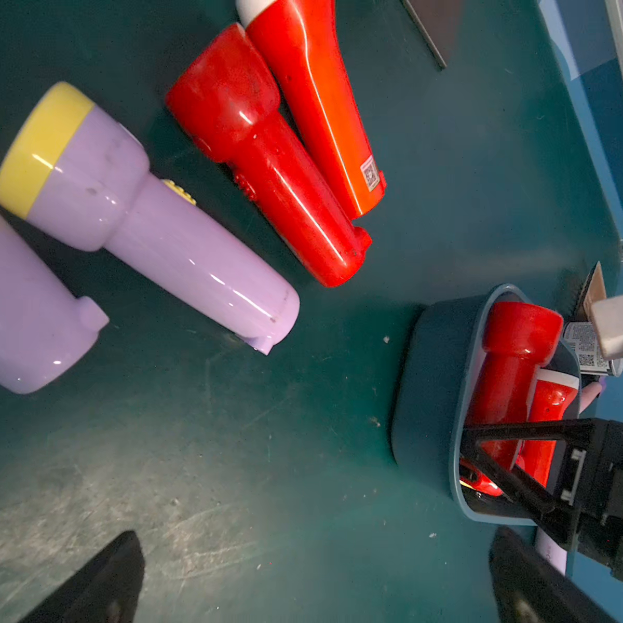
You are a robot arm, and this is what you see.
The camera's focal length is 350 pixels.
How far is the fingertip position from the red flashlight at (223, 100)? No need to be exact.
15 centimetres
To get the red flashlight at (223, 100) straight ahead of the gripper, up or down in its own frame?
up
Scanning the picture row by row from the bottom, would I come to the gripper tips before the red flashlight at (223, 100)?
yes
